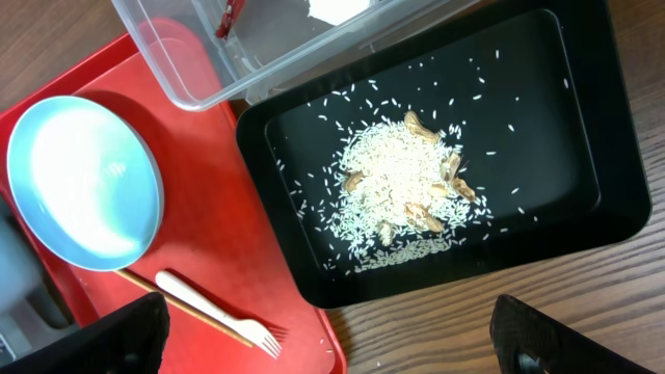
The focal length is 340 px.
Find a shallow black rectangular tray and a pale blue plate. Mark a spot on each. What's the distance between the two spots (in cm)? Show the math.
Shallow black rectangular tray: pixel (566, 157), depth: about 26.3 cm
Pale blue plate: pixel (81, 165), depth: about 35.6 cm
Difference across the image: about 45.1 cm
Depth difference = 35.6 - 26.3 = 9.3 cm
Straight-line distance = sqrt(difference across the image^2 + depth difference^2) = sqrt(45.1^2 + 9.3^2) = 46.0 cm
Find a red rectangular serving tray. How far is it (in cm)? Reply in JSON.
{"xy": [213, 245], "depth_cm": 34.9}
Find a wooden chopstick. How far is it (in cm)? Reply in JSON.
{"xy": [123, 273], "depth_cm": 37.5}
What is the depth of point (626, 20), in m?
0.24
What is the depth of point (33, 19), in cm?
33.6
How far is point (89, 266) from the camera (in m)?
0.35
